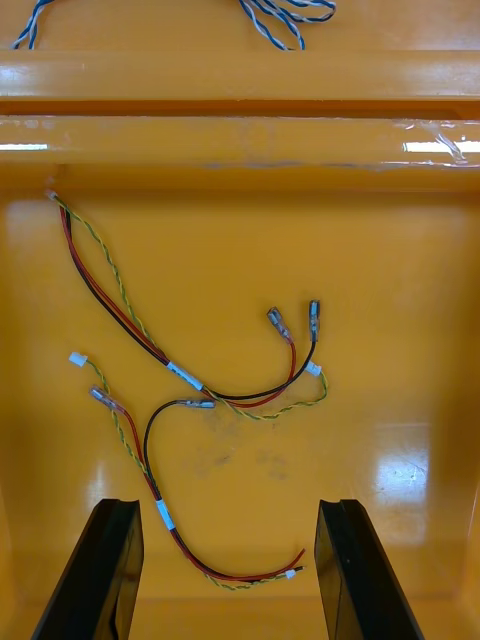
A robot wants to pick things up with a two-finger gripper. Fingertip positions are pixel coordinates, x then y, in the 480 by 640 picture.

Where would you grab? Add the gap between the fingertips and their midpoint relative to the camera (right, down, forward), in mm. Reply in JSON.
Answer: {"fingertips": [[71, 412], [127, 367]], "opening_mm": 44, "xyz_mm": [-75, 40, 223]}

